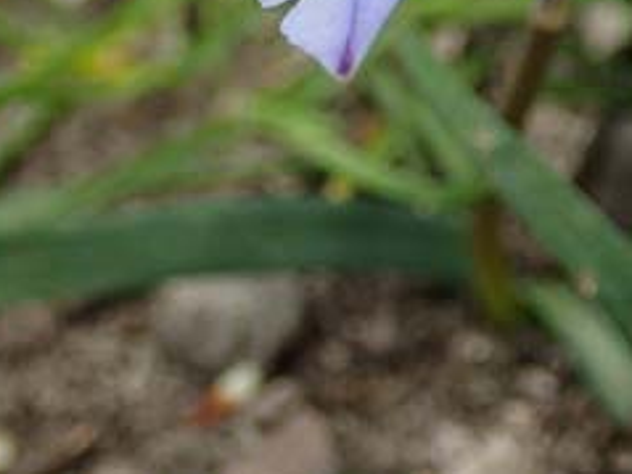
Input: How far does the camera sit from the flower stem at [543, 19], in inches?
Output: roughly 8.7 inches
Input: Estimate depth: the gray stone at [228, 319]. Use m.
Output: roughly 0.263 meters
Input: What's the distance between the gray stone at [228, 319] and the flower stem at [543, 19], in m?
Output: roughly 0.053 meters
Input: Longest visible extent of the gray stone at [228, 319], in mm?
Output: roughly 12 millimeters
